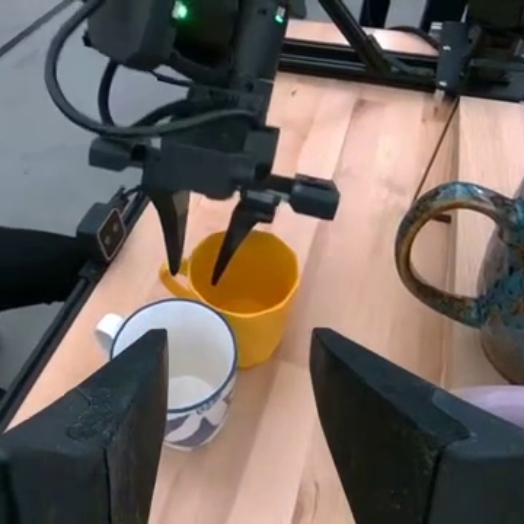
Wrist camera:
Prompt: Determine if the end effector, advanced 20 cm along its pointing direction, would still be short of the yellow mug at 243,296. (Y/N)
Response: Y

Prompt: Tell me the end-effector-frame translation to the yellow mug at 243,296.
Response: 2.8 cm right, 12.3 cm down, 30.1 cm forward

